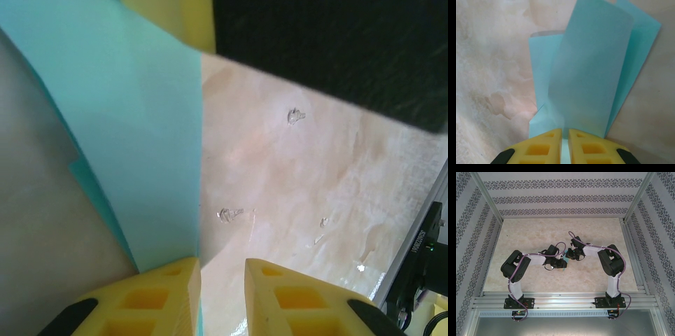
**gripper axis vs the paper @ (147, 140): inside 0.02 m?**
No.

